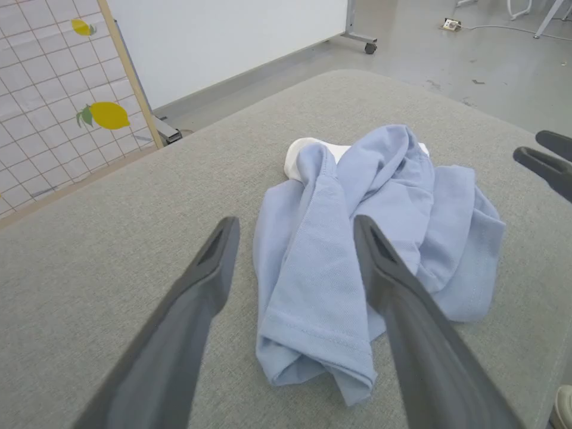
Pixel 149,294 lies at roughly 9.4 in from the camera.
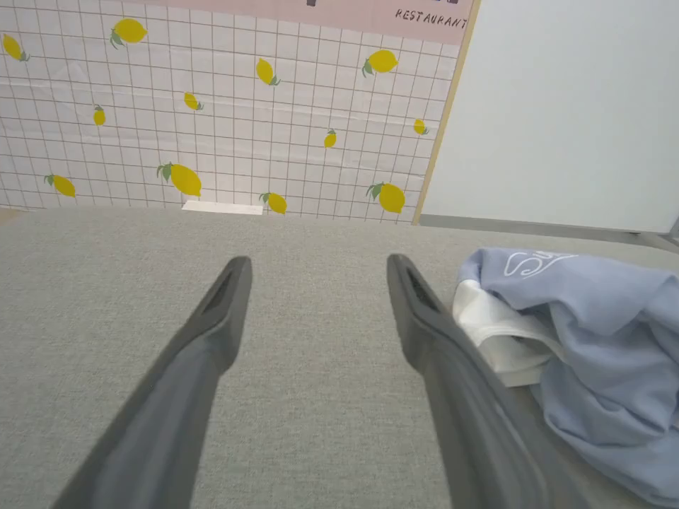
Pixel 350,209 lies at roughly 40.4 in from the camera.
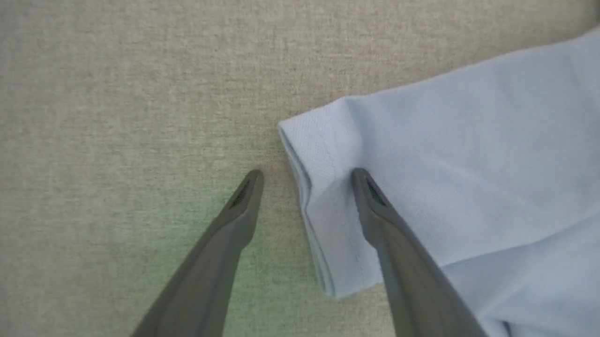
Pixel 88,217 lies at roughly 3.6 in from the camera.
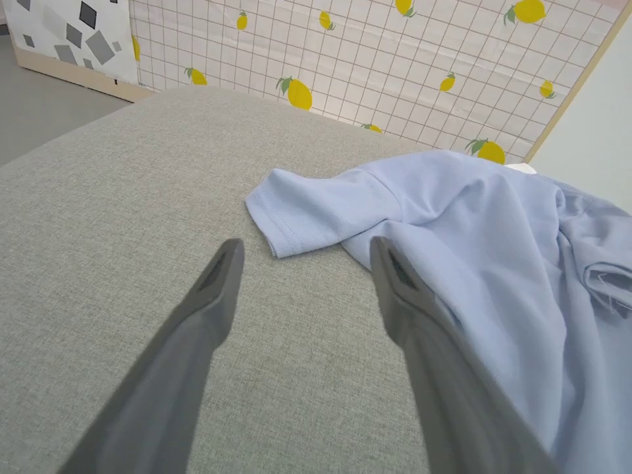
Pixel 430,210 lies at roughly 10.8 in from the camera.
